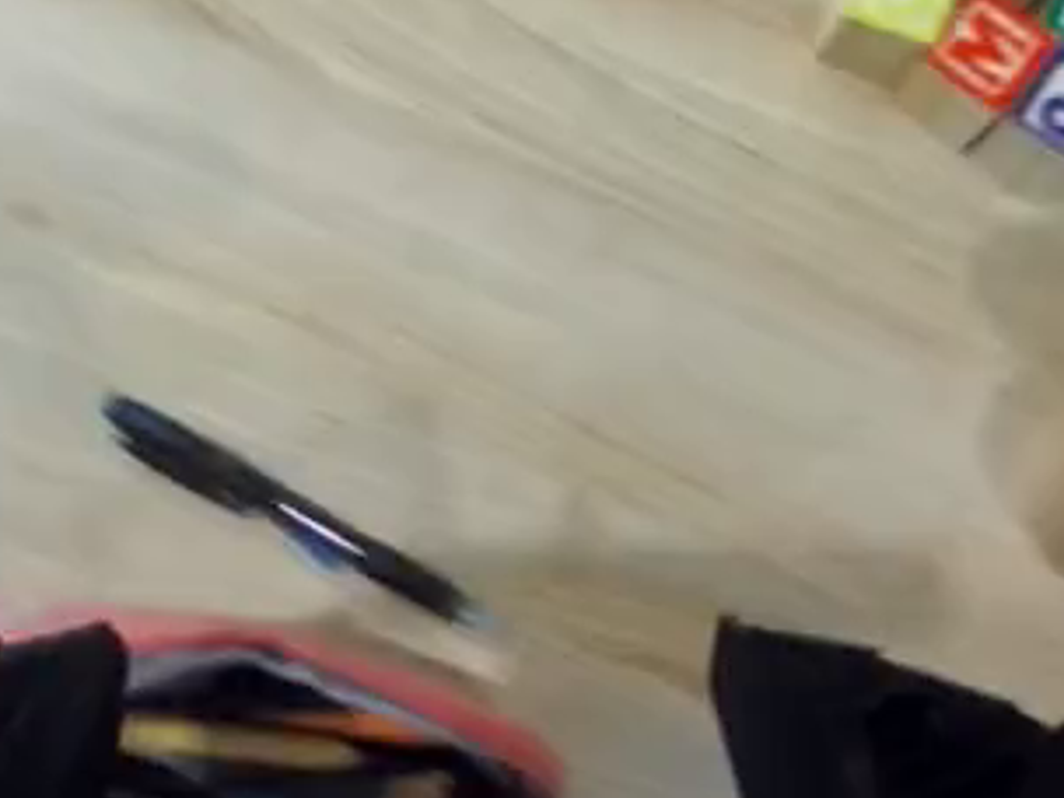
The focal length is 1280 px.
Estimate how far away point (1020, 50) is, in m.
0.388
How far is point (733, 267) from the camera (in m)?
0.415
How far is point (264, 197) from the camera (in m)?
0.418
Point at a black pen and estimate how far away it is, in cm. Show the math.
Location: (173, 449)
Edges: (101, 410), (486, 624)
Size in pixels = sqrt((486 - 101)**2 + (624 - 410)**2) = 440 px
Actual size ~ 14.0 cm
Depth = focal length * actual size / size in pixels = 1280 * 14.0 / 440 = 40.7 cm
